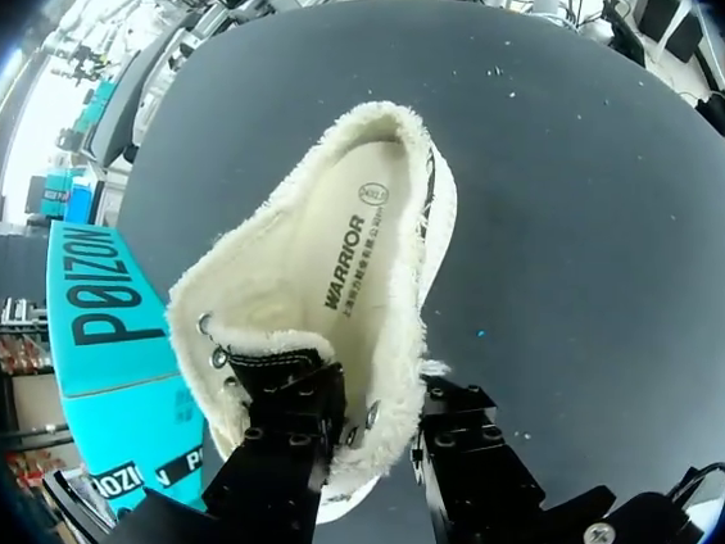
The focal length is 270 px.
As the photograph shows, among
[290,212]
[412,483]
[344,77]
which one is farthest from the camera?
[344,77]

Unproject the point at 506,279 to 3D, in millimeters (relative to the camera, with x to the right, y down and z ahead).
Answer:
(78, 4, 132)

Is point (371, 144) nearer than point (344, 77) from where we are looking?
Yes

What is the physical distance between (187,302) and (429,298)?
0.393 feet

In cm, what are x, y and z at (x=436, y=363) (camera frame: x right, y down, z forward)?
(4.2, 5.2, 14.3)

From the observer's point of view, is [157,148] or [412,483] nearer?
[412,483]

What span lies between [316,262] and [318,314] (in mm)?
25

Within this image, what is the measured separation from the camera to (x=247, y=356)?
0.089 metres

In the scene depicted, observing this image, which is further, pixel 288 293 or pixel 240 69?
pixel 240 69

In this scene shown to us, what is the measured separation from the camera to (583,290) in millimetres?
114

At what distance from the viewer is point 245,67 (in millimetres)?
231

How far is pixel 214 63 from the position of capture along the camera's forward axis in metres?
0.267

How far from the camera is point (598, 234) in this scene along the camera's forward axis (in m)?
0.111

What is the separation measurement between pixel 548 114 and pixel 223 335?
0.697ft

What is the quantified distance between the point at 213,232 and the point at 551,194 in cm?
26.2

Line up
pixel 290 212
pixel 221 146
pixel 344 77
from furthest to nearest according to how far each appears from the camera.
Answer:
pixel 221 146 > pixel 344 77 > pixel 290 212

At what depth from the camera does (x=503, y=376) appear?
0.130 metres

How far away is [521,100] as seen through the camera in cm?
12.8

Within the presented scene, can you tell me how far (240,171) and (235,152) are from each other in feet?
0.086

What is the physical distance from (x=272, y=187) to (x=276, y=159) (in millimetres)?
24

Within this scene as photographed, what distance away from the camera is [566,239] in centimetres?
11.9

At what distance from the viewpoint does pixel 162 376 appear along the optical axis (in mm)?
166

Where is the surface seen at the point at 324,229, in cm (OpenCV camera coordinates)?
(-1.8, -2.0, 12.7)
